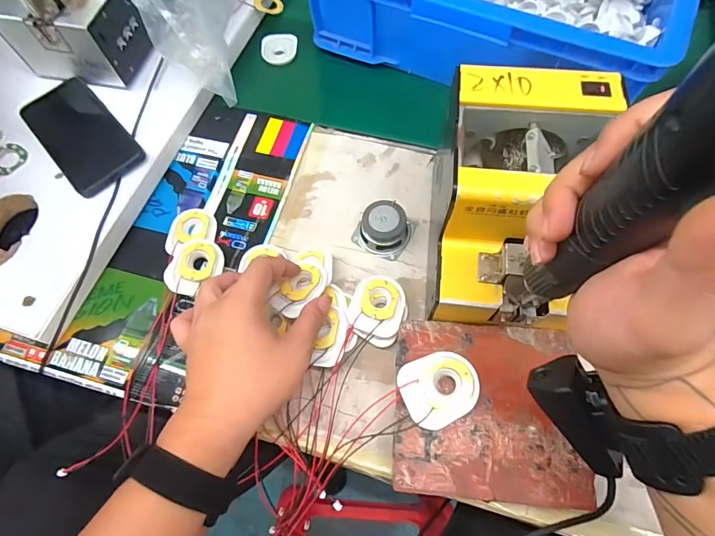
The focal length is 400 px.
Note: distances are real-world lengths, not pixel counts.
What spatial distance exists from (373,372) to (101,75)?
46.2 centimetres

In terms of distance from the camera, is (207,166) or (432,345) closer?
(432,345)

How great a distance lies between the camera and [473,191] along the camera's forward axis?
0.27 m

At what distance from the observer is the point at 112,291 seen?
0.41 meters

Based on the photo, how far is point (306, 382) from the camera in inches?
14.11

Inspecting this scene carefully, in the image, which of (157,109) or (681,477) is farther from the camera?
(157,109)

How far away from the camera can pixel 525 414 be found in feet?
1.01

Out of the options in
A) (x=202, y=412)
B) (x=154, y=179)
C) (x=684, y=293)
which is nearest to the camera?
(x=684, y=293)

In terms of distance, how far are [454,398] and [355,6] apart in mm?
459

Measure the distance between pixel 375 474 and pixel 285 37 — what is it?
0.55 meters

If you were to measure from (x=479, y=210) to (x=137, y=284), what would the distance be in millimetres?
340

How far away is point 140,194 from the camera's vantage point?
43.9 cm

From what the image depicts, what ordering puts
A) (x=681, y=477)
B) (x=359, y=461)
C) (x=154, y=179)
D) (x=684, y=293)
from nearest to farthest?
(x=684, y=293) < (x=681, y=477) < (x=359, y=461) < (x=154, y=179)

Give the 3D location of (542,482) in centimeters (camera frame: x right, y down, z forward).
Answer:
(13.4, 15.5, 28.9)

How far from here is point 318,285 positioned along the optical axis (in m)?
0.37

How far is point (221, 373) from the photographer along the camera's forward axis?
273mm

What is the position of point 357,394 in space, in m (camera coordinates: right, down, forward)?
(0.000, 0.113, 0.358)

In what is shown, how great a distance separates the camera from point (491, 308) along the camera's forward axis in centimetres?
31.0

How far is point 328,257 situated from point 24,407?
0.45 metres

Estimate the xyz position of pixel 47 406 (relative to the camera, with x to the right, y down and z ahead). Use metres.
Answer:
(-0.407, 0.182, 0.523)

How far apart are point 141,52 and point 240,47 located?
0.12m

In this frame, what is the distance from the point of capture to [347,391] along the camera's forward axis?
0.36 metres

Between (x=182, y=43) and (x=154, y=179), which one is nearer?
(x=182, y=43)
